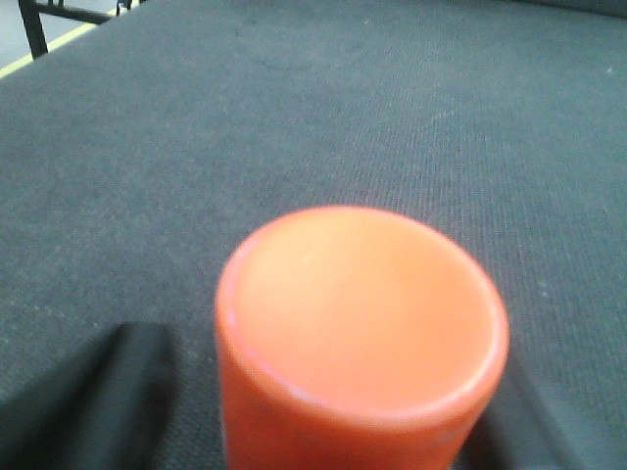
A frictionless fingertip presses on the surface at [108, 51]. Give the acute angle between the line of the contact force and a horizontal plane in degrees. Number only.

90

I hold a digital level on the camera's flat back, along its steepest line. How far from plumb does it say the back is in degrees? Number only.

42

